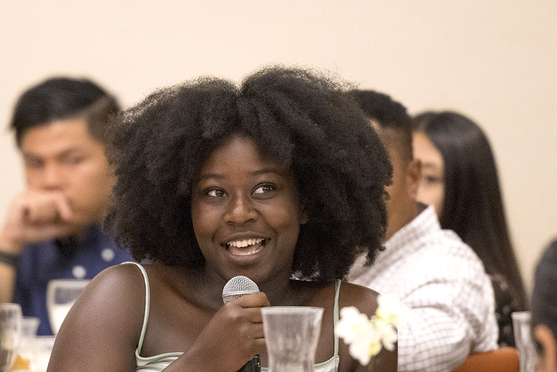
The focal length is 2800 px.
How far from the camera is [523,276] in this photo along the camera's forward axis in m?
11.0

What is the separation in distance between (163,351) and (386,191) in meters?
1.52

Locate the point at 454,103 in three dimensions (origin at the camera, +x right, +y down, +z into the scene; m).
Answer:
(0.74, -0.35, 11.81)

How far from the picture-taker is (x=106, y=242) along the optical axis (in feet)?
33.8

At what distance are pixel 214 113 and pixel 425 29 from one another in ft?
19.0

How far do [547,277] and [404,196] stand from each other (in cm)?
449

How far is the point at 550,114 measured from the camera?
11.8m

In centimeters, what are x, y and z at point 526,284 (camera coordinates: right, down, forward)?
(97, 38, 1095)

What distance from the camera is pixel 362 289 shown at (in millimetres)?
6282

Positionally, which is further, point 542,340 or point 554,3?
point 554,3

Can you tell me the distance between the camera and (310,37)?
38.8ft

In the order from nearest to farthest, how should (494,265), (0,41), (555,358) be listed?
(555,358)
(494,265)
(0,41)

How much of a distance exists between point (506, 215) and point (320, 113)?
15.9 ft

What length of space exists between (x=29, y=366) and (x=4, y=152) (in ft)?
11.9

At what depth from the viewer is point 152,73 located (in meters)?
11.7

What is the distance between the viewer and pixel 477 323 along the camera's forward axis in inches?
293

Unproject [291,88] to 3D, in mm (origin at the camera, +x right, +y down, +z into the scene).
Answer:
(29, -221, 6346)

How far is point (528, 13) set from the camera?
38.9ft

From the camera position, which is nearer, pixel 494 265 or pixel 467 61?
pixel 494 265

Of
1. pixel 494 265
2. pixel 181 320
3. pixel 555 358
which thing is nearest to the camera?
pixel 555 358

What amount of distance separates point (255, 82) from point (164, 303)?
2.19ft

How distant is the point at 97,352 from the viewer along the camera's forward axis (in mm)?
5677

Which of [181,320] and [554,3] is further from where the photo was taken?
[554,3]
